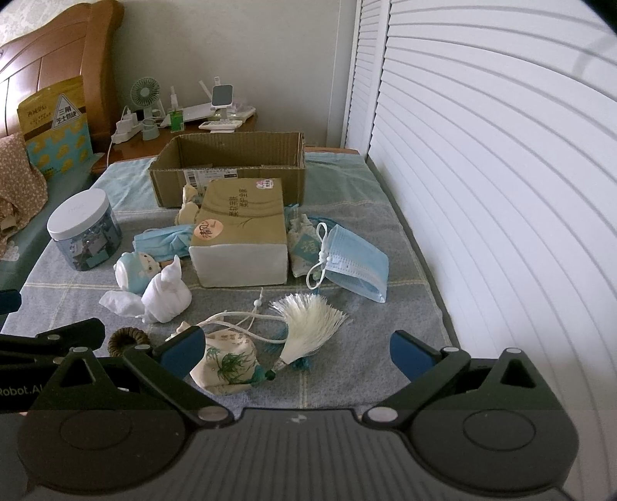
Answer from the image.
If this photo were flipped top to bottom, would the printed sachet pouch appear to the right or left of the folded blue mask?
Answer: left
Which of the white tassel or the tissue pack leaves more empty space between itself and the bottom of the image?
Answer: the tissue pack
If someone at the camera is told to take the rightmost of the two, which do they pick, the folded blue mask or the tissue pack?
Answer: the folded blue mask
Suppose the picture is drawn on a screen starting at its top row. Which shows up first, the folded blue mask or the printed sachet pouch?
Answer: the folded blue mask
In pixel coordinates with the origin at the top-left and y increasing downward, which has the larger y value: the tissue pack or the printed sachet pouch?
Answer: the printed sachet pouch
